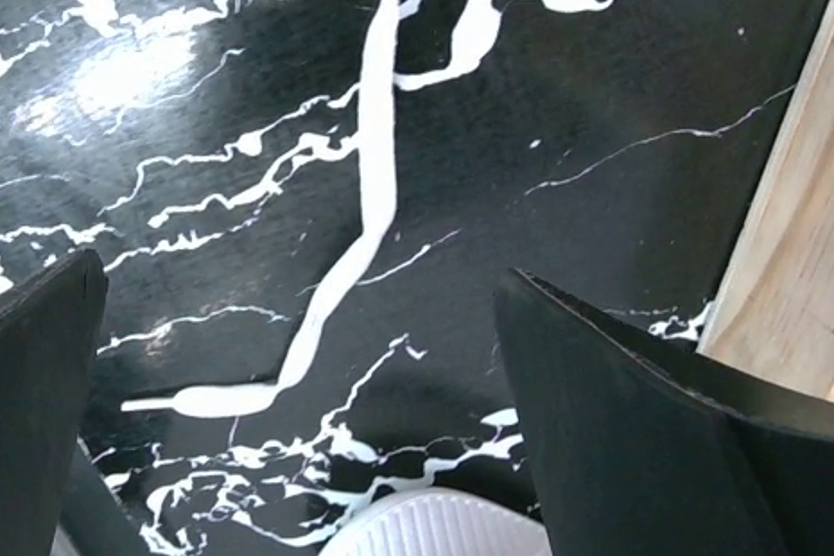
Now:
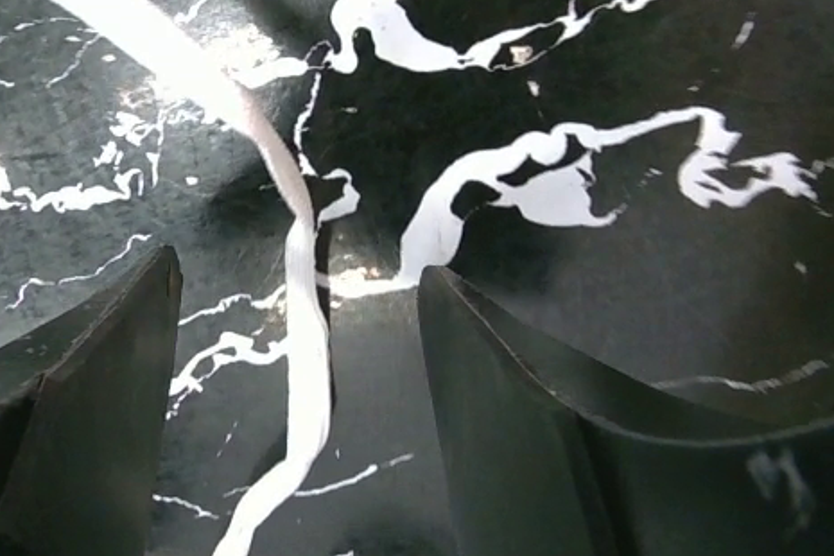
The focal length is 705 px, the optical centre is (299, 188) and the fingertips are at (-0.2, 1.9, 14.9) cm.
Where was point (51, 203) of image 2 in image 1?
[154, 27]
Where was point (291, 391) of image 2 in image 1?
[361, 181]
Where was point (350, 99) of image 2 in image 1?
out of view
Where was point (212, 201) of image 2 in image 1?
[299, 13]
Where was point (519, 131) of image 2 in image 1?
out of view
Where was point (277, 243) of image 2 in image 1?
[352, 45]
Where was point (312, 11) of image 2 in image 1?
out of view
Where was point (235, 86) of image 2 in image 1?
out of view
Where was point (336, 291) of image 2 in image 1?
[400, 84]
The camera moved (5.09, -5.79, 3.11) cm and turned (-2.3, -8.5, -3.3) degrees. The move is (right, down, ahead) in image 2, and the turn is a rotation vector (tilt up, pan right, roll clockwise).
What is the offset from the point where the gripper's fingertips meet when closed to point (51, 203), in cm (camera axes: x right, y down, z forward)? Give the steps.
In image 1: (154, 27)
Lens distortion: small
Corrected for the turn = (154, 27) rotated by (2.3, 8.5, 3.3) degrees = (270, -5)
Parallax in x = 270 − 51 = 219 px
Pixels from centre = 270 − 299 = -29 px
Depth = (focal length × move right − pixels from centre × move ahead) / parallax = (705 × 5.09 − (-29) × 3.11) / 219 = (3588.45 − (-90.19)) / 219 = 3678.64 / 219 = 16.8 cm
Right of the camera = (x − centre x) × depth / focal length = (51 − 299) × 16.8 / 705 = -5.9 cm
Down from the camera = (y − centre y) × depth / focal length = (203 − 188) × 16.8 / 705 = 0.4 cm
Offset = (right, down, depth) − fingertips = (-5.9, 0.4, 16.8) − (-0.2, 1.9, 14.9) = (-5.7, -1.5, 1.9) cm
Would closing now pinch that exact spot? no
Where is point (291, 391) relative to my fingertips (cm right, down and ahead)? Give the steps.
In image 1: (361, 181)
Lens distortion: small
Corrected for the turn = (361, 181) rotated by (2.3, 8.5, 3.3) degrees = (470, 159)
Parallax in y = 159 − 391 = -232 px
Pixels from centre = 159 − 188 = -29 px
Depth = (focal length × move down − pixels from centre × move ahead) / parallax = (705 × (-5.79) − (-29) × 3.11) / (-232) = (-4081.95 − (-90.19)) / (-232) = -3991.76 / (-232) = 17.2 cm
Right of the camera = (x − centre x) × depth / focal length = (291 − 299) × 17.2 / 705 = -0.2 cm
Down from the camera = (y − centre y) × depth / focal length = (391 − 188) × 17.2 / 705 = 5.0 cm
Offset = (right, down, depth) − fingertips = (-0.2, 5.0, 17.2) − (-0.2, 1.9, 14.9) = (0.0, 3.1, 2.3) cm
Would closing now pinch that exact spot? no
